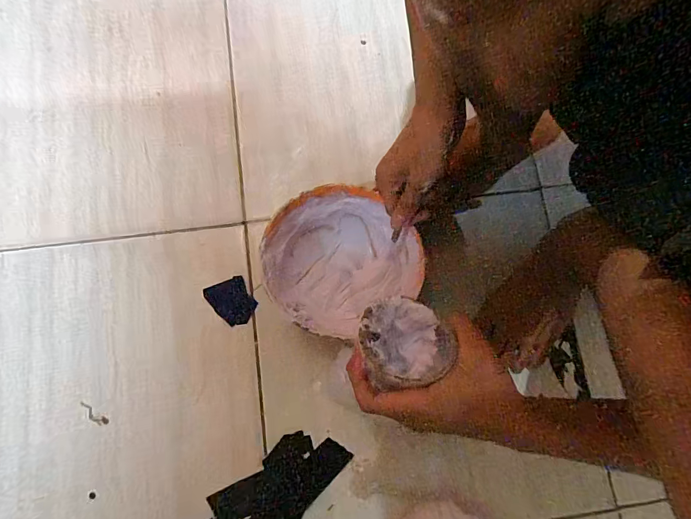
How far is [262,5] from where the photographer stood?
0.605 meters

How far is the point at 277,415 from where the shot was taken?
0.485m

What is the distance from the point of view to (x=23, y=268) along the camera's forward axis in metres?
0.523

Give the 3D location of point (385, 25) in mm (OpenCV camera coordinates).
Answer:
(59, -344, 603)

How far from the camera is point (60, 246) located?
1.723 feet

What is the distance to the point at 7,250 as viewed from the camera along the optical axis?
0.526m

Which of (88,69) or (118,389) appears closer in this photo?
(118,389)

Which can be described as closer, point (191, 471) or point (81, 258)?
point (191, 471)

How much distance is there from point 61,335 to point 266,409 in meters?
0.271

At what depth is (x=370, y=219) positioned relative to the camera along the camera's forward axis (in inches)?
19.21

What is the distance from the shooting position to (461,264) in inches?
20.13

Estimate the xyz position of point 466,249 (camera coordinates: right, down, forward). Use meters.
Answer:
(0.152, -0.012, 0.515)

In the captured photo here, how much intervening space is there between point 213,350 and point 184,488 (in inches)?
6.11

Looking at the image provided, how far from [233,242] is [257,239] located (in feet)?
0.102

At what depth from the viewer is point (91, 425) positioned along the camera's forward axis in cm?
48.1

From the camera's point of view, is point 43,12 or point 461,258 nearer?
point 461,258

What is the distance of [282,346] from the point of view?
0.502 meters

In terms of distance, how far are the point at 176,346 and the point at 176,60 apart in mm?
412

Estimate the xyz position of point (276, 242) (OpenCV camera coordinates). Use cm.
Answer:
(-7.8, -1.9, 46.3)

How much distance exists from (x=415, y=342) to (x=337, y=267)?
16.0 centimetres

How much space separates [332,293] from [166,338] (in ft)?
0.693
